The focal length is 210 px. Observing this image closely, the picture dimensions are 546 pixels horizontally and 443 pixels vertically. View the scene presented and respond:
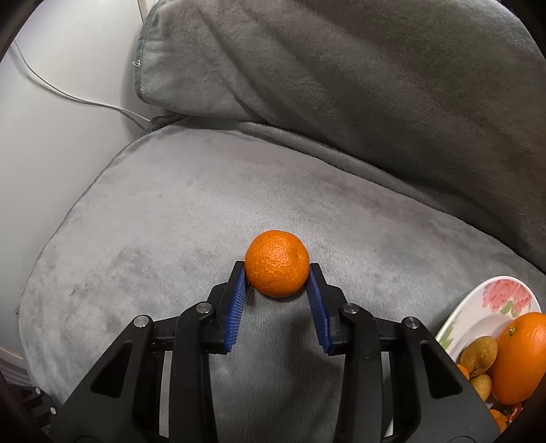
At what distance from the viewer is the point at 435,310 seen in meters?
0.099

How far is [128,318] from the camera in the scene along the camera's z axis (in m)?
0.115

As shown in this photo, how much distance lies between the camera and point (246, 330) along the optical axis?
0.112 m

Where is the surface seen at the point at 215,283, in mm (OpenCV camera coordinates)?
(-40, 46, 131)

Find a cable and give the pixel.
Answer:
(78,100)

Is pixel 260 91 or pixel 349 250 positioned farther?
pixel 260 91

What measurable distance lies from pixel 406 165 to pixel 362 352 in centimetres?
15.6

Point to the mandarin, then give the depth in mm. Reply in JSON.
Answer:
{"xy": [276, 262], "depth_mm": 102}

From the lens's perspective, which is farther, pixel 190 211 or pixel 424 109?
pixel 190 211

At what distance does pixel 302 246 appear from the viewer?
4.50 inches

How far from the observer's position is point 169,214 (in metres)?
0.170

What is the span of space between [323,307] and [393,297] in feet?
0.215

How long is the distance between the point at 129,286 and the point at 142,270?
0.060 ft

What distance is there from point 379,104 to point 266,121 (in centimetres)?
12.6

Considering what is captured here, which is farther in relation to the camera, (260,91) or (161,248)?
(260,91)

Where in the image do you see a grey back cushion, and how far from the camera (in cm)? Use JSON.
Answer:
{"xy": [341, 74], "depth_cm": 11.9}

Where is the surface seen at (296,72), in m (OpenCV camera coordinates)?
(0.017, -0.114, 0.139)

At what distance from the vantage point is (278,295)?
0.350 feet

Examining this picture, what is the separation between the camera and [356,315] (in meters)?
0.073

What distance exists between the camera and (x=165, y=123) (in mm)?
268

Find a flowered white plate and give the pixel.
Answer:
(491, 308)
